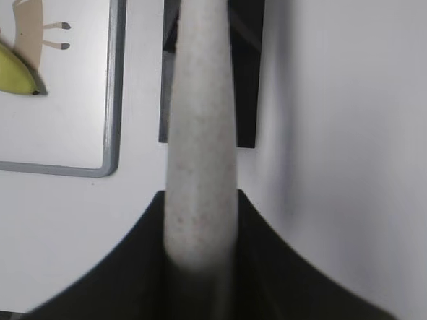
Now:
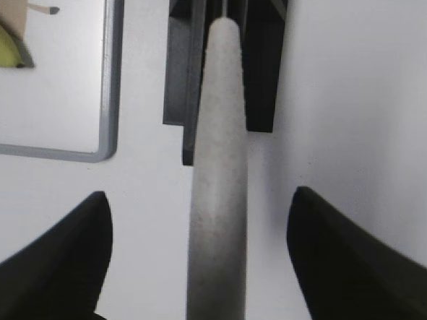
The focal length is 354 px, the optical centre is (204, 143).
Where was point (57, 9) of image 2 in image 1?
[68, 45]
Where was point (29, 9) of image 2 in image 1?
[43, 45]
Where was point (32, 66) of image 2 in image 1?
[45, 93]
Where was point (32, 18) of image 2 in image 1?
[46, 53]
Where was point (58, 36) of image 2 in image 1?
[68, 68]
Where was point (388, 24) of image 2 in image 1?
[349, 55]
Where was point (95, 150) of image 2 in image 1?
[99, 166]
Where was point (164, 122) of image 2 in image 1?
[159, 140]
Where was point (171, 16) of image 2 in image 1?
[165, 49]
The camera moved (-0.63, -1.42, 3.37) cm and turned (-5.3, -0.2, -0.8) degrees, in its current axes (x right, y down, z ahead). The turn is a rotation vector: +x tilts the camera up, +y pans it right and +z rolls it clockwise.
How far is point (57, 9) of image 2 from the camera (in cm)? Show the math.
Match in image 1: (68, 45)
Lens distortion: small
Corrected for the turn = (68, 45) rotated by (5.3, 0.2, 0.8) degrees = (67, 7)
Shift in x = 67 - 57 = 10 px
Pixels from centre = 67 - 204 = -137 px
Depth = (focal length · move right - pixels from centre · move ahead) / shift = (354 · (-0.63) - (-137) · 3.37) / 10 = (-223.02 - (-461.69)) / 10 = 238.67 / 10 = 23.9 cm
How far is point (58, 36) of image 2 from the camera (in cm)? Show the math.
Match in image 1: (68, 68)
Lens distortion: small
Corrected for the turn = (68, 68) rotated by (5.3, 0.2, 0.8) degrees = (67, 31)
Shift in x = 67 - 58 = 9 px, too small to triangulate
Depth by eye ≈ 24.6 cm
